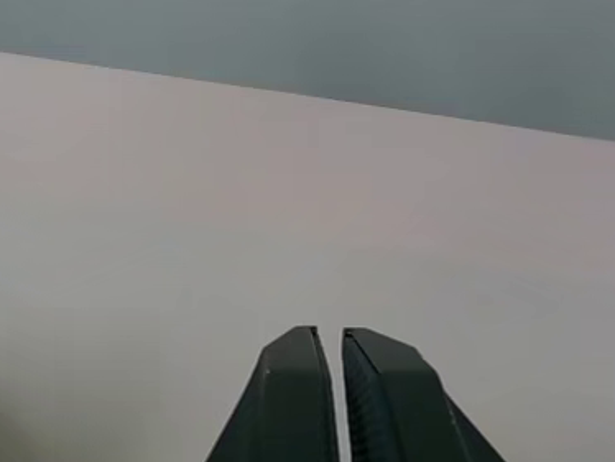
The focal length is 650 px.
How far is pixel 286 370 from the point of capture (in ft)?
0.249

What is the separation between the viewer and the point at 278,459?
6.4 centimetres

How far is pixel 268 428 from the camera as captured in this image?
67 mm

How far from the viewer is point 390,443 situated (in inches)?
2.64

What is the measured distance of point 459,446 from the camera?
6.7cm

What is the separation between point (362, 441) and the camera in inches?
2.94
